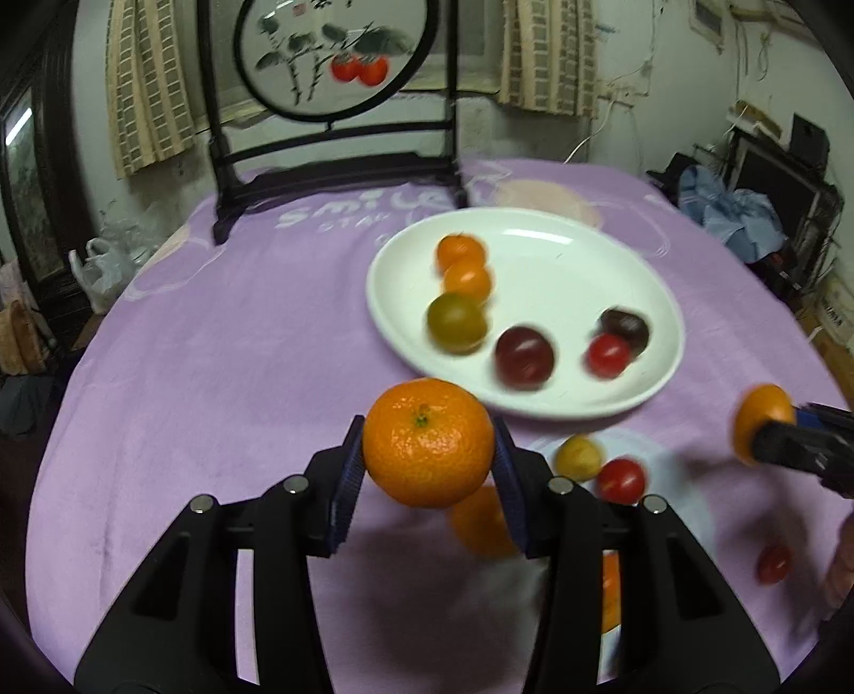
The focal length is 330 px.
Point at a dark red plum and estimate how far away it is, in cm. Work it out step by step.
Position in the image: (524, 356)
Opposite edges: (524, 326), (524, 390)
Apparent span = 390 - 326 = 64 px
Actual span ≈ 3.7 cm
Depth = focal length · actual span / apparent span = 330 · 3.7 / 64 = 19.1 cm
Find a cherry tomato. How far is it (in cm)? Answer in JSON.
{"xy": [609, 355], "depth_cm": 18.7}
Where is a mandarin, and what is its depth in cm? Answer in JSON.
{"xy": [428, 442], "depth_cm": 9.3}
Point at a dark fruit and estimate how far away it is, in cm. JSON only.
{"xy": [626, 327], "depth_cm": 19.1}
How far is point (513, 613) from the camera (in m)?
0.111
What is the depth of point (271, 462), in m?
0.167
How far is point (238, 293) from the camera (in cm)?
27.7
